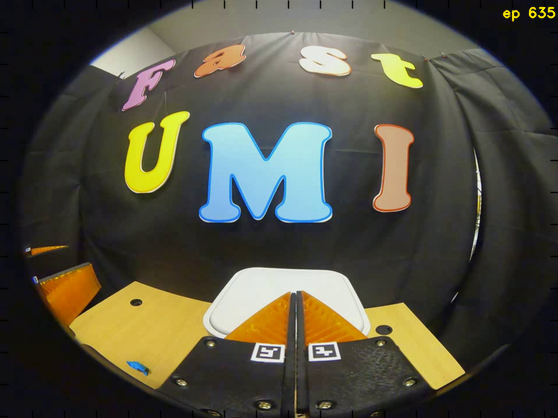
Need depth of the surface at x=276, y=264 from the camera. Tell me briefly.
Approximately 50.7cm.

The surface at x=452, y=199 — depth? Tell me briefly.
42.0cm.

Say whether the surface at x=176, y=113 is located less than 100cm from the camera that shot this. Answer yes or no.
yes

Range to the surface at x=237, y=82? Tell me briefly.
Roughly 46.5cm from the viewpoint.

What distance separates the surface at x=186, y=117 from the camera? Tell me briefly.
Depth: 47.4cm.

